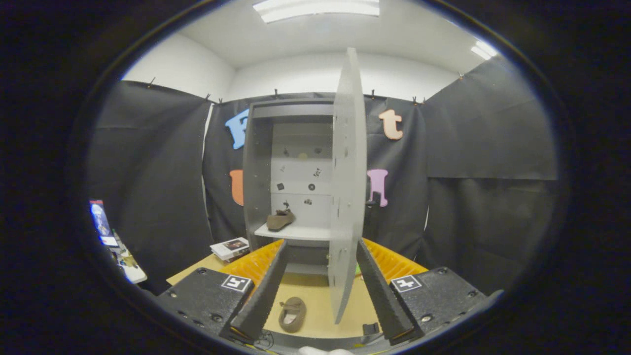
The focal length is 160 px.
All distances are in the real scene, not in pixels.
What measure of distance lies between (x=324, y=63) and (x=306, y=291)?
1.973 m

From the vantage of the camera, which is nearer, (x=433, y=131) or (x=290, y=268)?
(x=290, y=268)

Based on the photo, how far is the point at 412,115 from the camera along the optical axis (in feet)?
3.345

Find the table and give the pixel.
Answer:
(315,300)

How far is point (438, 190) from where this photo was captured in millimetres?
905

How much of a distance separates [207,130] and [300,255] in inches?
51.95

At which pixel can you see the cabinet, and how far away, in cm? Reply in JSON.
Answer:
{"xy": [259, 163], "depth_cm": 68.3}

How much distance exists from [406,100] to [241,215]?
1701mm

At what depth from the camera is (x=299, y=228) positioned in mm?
709

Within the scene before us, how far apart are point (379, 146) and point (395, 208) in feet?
1.679

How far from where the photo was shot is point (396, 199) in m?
1.009

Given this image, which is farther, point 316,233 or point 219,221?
point 219,221

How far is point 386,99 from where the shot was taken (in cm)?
104.8

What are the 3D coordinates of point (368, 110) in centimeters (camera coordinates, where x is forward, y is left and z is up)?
(105.5, -36.9, 59.7)

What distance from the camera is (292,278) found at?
2.222ft

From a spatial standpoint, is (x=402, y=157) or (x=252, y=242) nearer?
(x=252, y=242)

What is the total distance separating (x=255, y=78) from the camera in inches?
45.36

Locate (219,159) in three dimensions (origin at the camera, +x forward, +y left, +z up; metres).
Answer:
(1.073, 0.806, 0.188)

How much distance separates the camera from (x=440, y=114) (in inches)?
32.40
